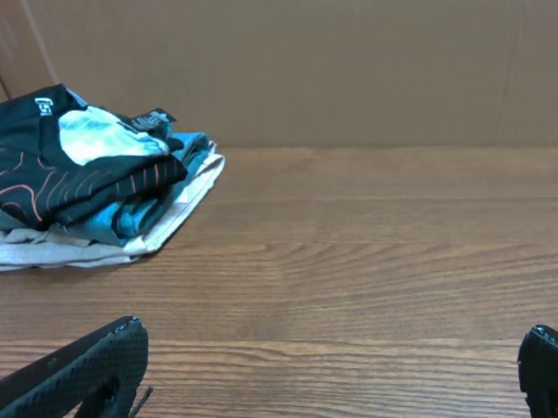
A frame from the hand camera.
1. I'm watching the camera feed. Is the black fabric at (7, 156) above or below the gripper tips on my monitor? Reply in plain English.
The black fabric at (7, 156) appears above the gripper tips in the image.
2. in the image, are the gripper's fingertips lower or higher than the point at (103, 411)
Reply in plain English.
The gripper's fingertips are higher in the image.
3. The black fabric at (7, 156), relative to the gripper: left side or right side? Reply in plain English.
Pretty sure it's left.
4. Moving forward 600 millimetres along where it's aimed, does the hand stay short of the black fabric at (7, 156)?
nope
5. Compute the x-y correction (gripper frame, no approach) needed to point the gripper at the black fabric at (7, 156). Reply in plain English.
You'd move 297 millimetres to the left and 47 millimetres down.
